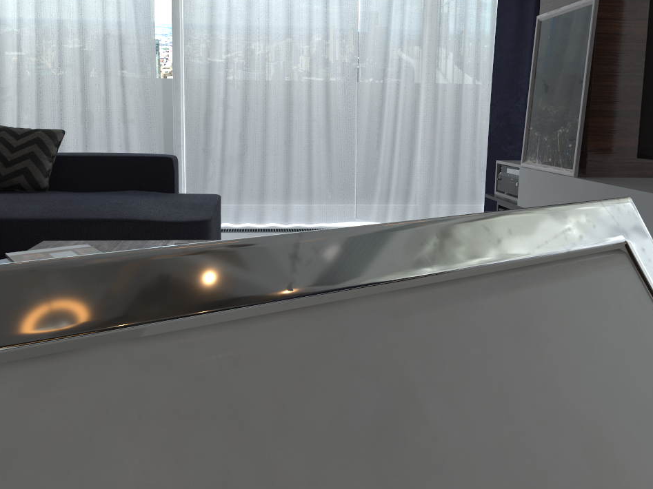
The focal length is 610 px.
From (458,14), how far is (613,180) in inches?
78.5

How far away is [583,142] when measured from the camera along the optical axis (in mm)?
2441

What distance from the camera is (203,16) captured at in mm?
3752

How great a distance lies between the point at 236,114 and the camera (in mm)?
3894

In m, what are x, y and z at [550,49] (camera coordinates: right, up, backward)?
(0.99, 0.86, -2.65)

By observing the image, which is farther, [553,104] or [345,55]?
[345,55]

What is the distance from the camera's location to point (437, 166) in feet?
13.5

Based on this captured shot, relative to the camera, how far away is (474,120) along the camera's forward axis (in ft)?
13.2

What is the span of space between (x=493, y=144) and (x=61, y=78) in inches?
112

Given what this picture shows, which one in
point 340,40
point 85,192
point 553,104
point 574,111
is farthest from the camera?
point 340,40

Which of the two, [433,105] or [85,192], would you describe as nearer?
[85,192]

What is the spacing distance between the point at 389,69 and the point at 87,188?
2.03 metres

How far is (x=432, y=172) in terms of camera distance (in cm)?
407

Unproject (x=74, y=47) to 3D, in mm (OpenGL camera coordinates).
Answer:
(-1598, 1251, -3752)

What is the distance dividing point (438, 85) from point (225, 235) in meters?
1.70

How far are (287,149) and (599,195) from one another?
213 cm

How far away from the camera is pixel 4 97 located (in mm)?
3711

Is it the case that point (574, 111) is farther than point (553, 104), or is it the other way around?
point (553, 104)

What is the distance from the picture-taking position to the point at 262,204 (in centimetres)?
398

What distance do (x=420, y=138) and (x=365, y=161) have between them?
1.32 feet

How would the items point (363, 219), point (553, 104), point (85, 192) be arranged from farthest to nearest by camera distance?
point (363, 219) > point (85, 192) > point (553, 104)

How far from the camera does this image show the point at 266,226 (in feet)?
13.2

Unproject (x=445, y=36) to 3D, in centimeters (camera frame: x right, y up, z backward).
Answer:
(78, 138, -394)
